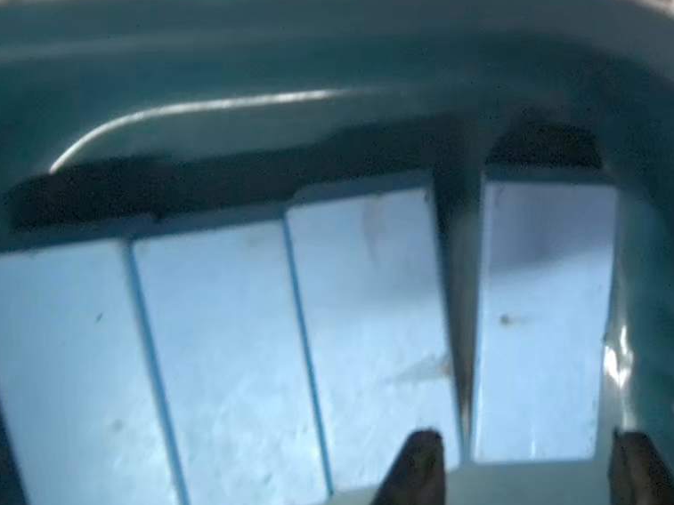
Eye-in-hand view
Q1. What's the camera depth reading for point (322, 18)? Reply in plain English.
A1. The camera is 67 mm from point (322, 18).

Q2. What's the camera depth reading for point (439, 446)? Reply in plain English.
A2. The camera is 96 mm from point (439, 446).

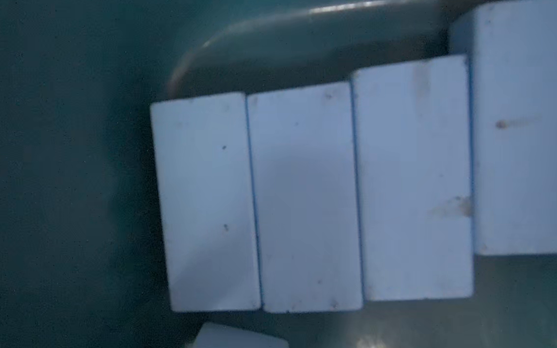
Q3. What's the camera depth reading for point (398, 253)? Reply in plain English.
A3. The camera is 96 mm from point (398, 253).

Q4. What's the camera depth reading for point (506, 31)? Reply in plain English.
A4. The camera is 94 mm from point (506, 31).

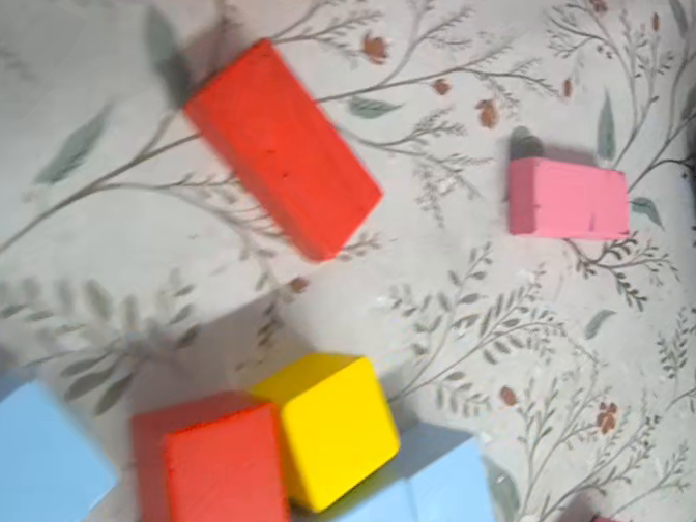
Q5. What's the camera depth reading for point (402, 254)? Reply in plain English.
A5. The camera is 250 mm from point (402, 254).

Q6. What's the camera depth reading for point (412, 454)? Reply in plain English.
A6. The camera is 224 mm from point (412, 454).

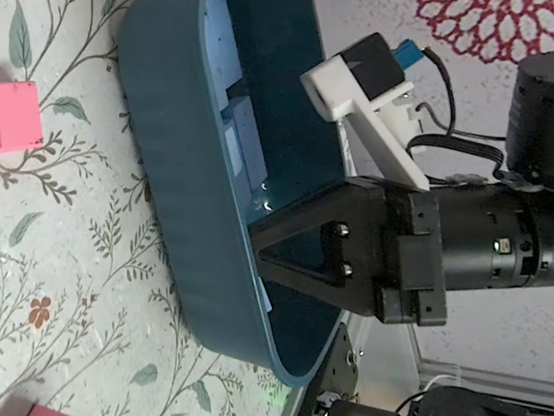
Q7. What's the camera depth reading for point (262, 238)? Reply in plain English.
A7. The camera is 344 mm from point (262, 238).

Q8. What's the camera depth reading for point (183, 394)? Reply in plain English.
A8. The camera is 368 mm from point (183, 394).

